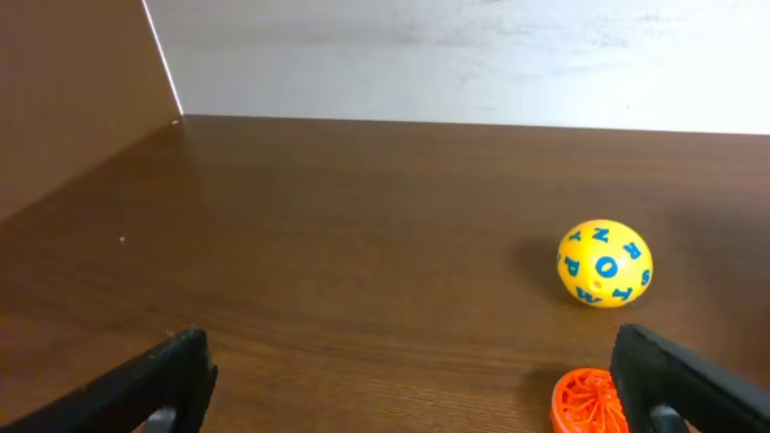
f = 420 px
From the current fingertip position, the small orange toy at (587,411) is reached by moving 3.7 inches right, 5.3 inches down and 3.3 inches forward.
I need to move sideways to line up with the yellow ball at (604,256), and the move is 5.0 inches right.
The distance from the camera to the yellow ball at (604,256) is 11.3 inches.
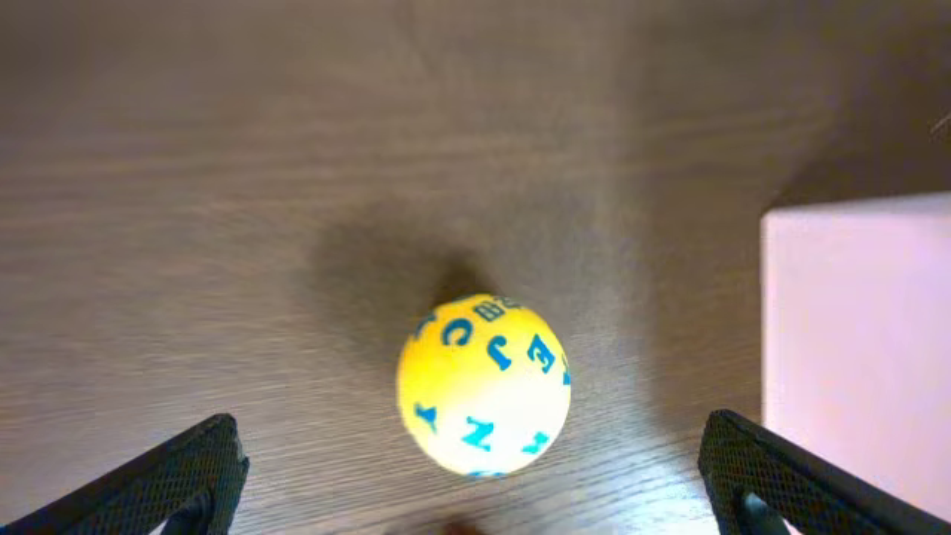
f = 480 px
I need to move sideways to line up with the yellow ball at (483,378), and the move is 0.1 inches right.
The distance from the camera to the yellow ball at (483,378) is 6.2 inches.
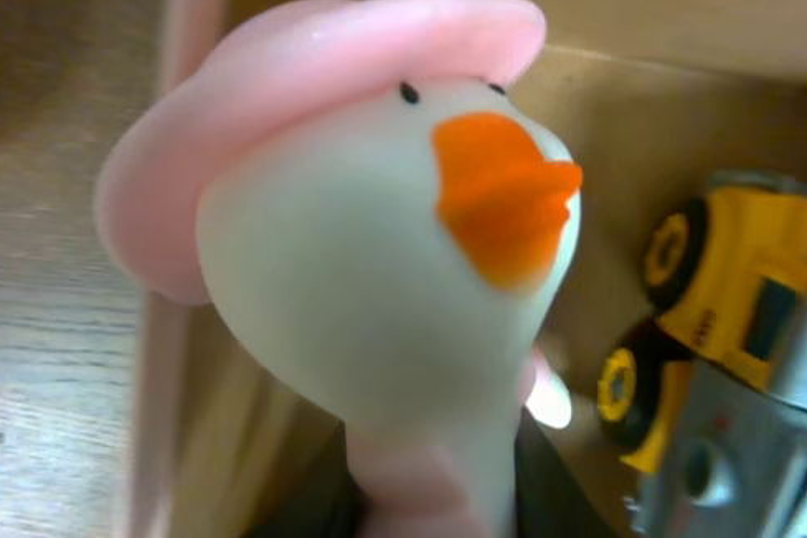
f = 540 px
I need to move sideways to line up with the box at (753,56), and the move is 4.1 inches right.
The distance from the camera to the box at (753,56) is 6.5 inches.
